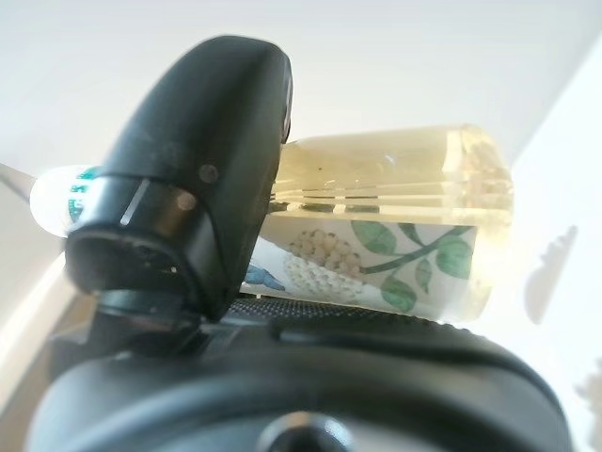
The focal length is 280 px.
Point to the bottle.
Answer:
[395,216]

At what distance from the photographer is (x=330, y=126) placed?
30.3cm

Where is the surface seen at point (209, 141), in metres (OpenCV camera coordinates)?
(-0.015, -0.017, 0.060)

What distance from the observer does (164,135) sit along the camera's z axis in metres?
0.058

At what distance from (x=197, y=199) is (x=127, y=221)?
1.3 centimetres

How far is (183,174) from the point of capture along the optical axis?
5.5 centimetres

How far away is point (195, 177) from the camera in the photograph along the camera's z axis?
0.056 meters

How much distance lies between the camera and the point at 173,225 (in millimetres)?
53

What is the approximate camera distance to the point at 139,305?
6.2cm

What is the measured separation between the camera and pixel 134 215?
0.171ft

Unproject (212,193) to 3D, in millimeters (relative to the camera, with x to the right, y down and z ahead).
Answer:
(-14, -6, 58)

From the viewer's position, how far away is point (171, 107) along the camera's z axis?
2.45 inches

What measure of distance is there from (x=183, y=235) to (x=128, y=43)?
1.025ft
